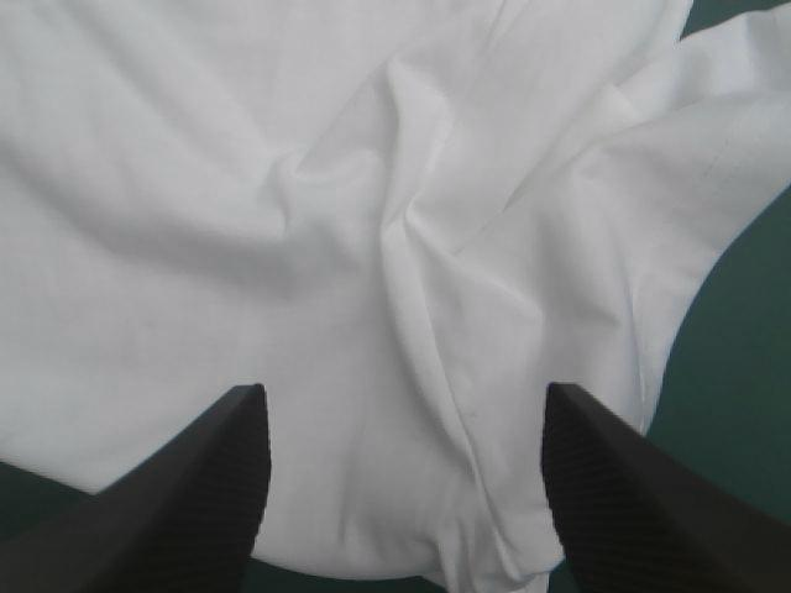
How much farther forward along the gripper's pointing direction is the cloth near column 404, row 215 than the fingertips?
Around 11 centimeters to go.
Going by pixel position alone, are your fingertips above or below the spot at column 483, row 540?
The fingertips appear above the spot at column 483, row 540 in the 2D image.
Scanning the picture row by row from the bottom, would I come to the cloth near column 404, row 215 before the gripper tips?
No.
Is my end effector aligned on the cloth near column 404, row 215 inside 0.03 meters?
Yes
